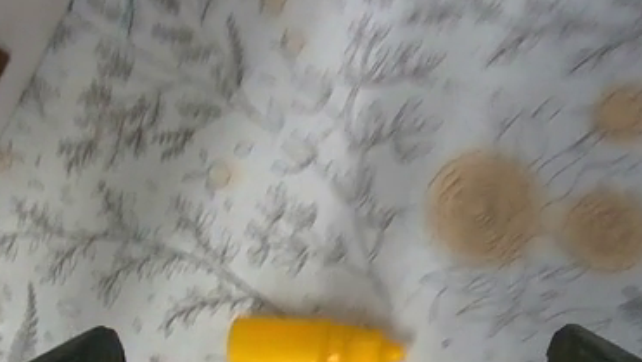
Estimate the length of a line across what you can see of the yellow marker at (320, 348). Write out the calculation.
Actual size ≈ 6.1 cm
Opposite edges: (228, 344), (403, 352)
Apparent size = √((403 - 228)² + (352 - 344)²) = 175 px
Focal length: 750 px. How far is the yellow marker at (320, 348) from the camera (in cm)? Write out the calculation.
Depth = focal length · actual size / apparent size = 750 · 6.1 / 175 = 26.1 cm
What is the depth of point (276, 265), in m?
0.27
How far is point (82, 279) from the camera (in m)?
0.29
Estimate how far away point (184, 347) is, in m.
0.28
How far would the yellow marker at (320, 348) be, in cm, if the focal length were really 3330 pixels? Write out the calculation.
Depth = focal length · actual size / apparent size = 3330 · 6.1 / 175 = 116.1 cm
